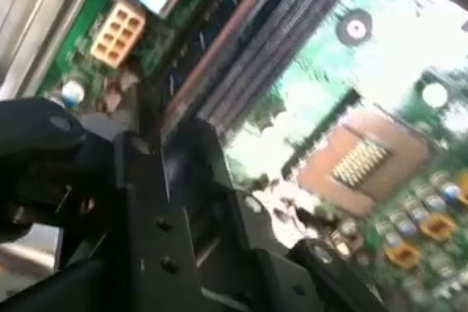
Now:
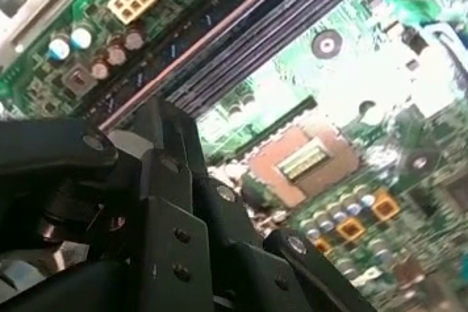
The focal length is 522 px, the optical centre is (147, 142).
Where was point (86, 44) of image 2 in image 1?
[80, 96]
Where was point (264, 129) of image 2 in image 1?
[306, 139]
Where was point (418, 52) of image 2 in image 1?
out of view
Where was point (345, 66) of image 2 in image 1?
[383, 46]
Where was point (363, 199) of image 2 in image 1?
[446, 190]
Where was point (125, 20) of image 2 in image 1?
[113, 63]
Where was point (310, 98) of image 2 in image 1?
[352, 91]
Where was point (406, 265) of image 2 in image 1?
out of view
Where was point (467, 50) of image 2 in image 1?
out of view
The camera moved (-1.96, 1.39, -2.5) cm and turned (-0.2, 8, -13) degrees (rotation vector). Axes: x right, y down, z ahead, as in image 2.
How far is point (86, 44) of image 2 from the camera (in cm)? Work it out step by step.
Match in image 1: (80, 96)
Lens distortion: small
Without the rotation = (80, 96) rotated by (0.2, -8, 13) degrees = (17, 70)
Parallax in x = 17 - 86 = -69 px
Pixels from centre = 17 - 147 = -130 px
Depth = (focal length * move right - pixels from centre * move ahead) / parallax = (522 * (-1.96) - (-130) * (-2.5)) / (-69) = (-1023.12 - 325) / (-69) = -1348.12 / (-69) = 19.5 cm
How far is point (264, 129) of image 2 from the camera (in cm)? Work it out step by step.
Match in image 1: (306, 139)
Lens distortion: small
Without the rotation = (306, 139) rotated by (0.2, -8, 13) degrees = (227, 164)
Parallax in x = 227 - 264 = -37 px
Pixels from centre = 227 - 147 = 80 px
Depth = (focal length * move right - pixels from centre * move ahead) / parallax = (522 * (-1.96) - 80 * (-2.5)) / (-37) = (-1023.12 - (-200)) / (-37) = -823.12 / (-37) = 22.2 cm
